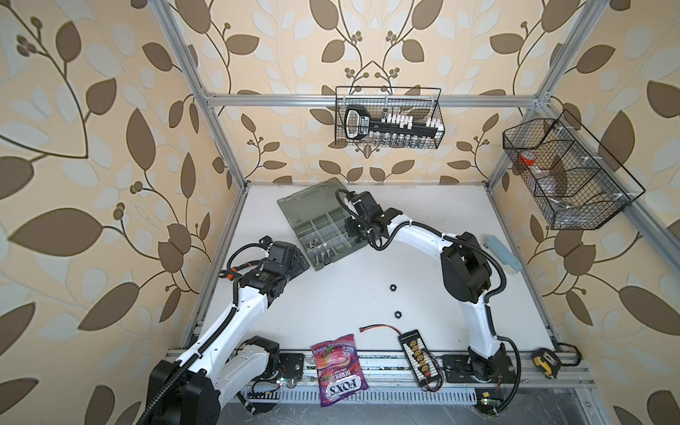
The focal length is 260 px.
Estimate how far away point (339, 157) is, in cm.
114.3
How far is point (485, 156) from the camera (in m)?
1.127
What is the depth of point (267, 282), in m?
0.573
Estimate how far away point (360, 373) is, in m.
0.727
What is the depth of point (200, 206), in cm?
95.2
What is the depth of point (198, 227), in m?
0.940
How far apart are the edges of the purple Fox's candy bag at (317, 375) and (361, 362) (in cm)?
12.8
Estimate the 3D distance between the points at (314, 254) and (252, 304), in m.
0.458
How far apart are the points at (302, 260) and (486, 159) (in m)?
0.909
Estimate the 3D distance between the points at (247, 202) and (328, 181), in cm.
37.9
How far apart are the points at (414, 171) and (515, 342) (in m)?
0.749
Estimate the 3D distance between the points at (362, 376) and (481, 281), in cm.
43.2
